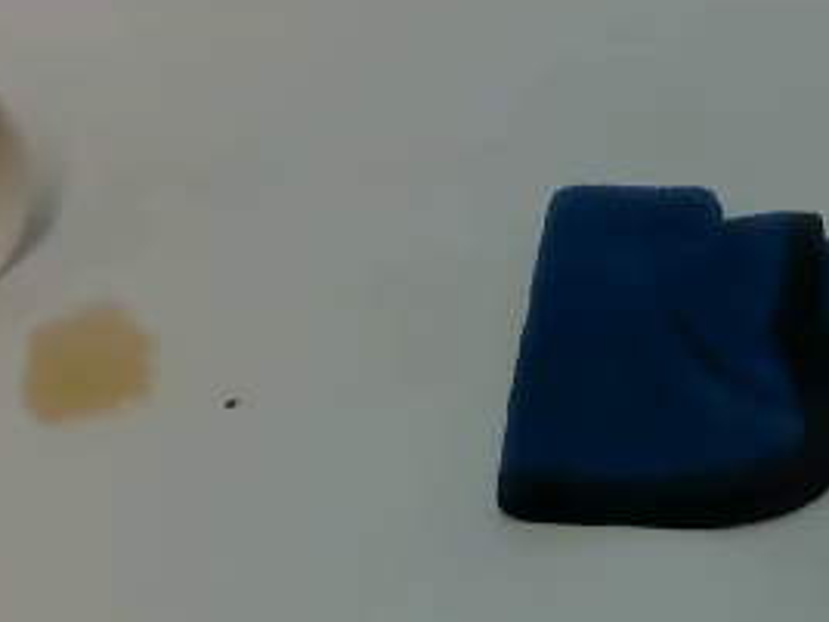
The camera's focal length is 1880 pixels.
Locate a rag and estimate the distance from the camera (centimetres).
column 672, row 363, 57.7 centimeters
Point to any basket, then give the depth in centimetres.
Not visible
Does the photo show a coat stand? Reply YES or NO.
NO
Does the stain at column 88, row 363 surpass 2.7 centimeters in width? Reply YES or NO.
YES
